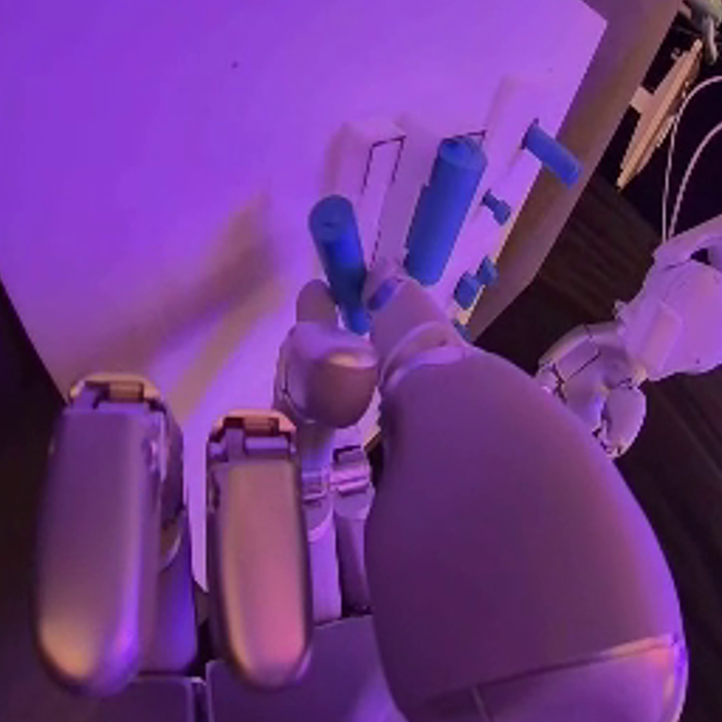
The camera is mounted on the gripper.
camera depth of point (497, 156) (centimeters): 23
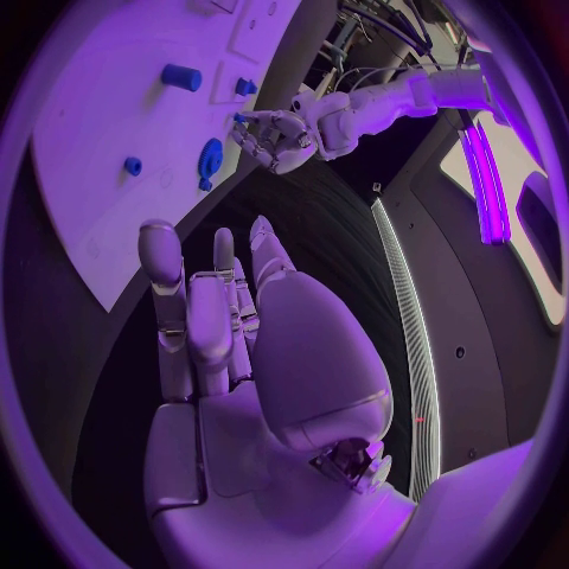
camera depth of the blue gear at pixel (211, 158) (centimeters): 22
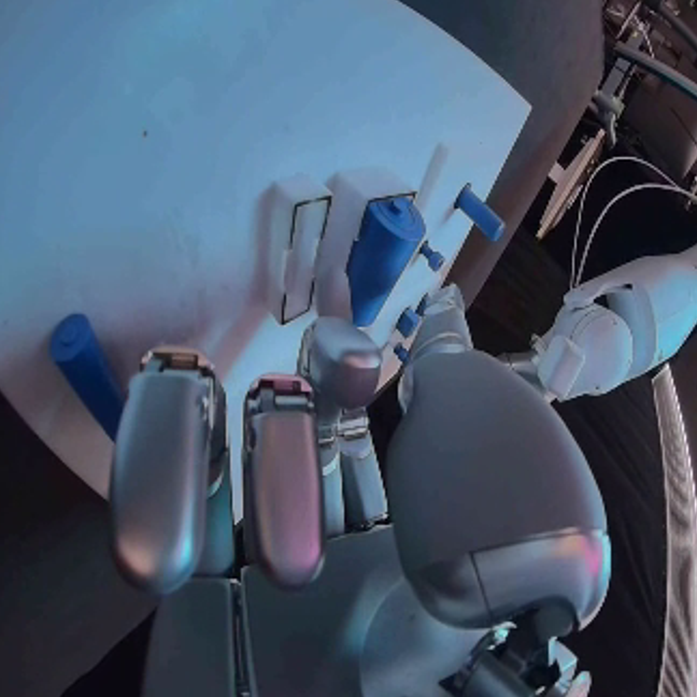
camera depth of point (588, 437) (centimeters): 114
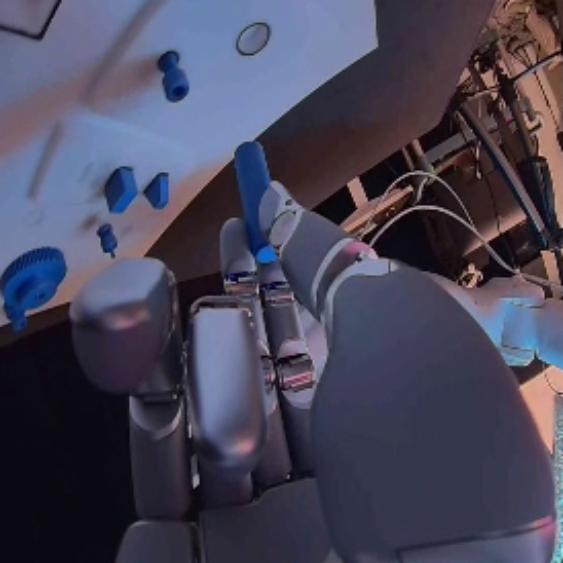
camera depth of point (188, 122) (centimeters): 19
